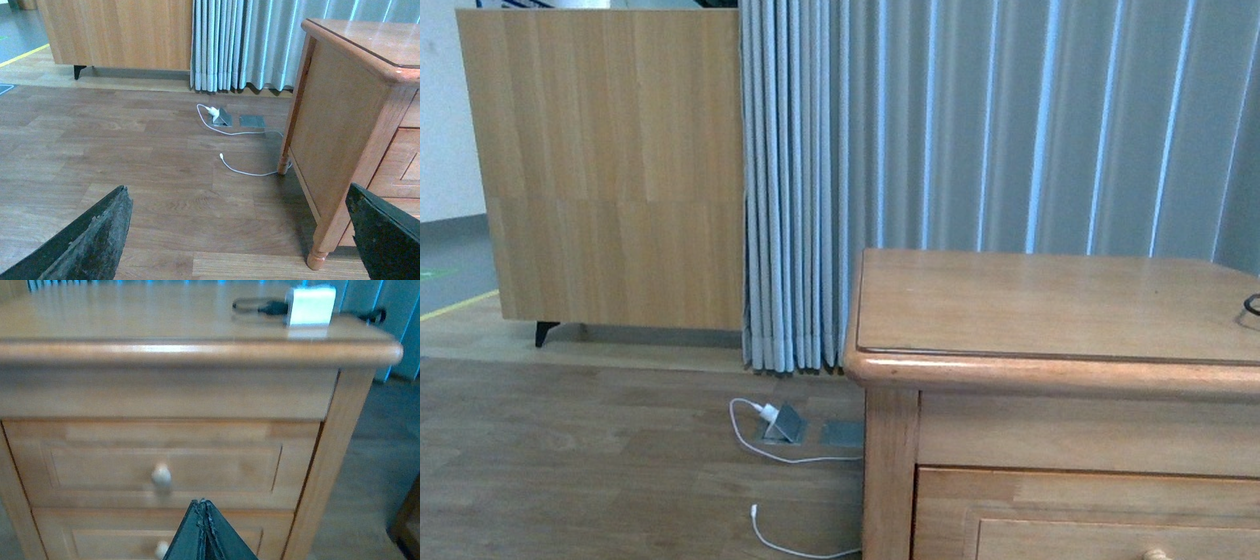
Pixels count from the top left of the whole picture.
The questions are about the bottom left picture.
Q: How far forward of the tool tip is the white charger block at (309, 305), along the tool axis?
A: Roughly 28.3 cm.
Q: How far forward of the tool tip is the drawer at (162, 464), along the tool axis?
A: Roughly 25.1 cm.
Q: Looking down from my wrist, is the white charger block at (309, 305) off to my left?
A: Nope.
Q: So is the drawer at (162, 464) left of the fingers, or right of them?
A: The drawer at (162, 464)? left.
